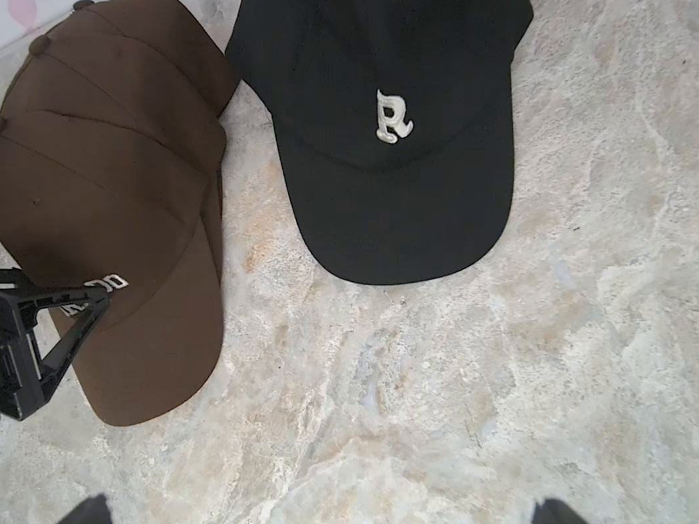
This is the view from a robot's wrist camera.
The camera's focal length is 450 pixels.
Which way, up or down in the image, would the brown cap at (88, 171) have to slide to end up at the black cap at (386, 5)?
Answer: Up
With the brown cap at (88, 171) as the reference, is the black cap at (386, 5) to its left or right in the image?
Answer: Right
Would you say the brown cap at (88, 171) is wider than 8 cm?
Answer: Yes
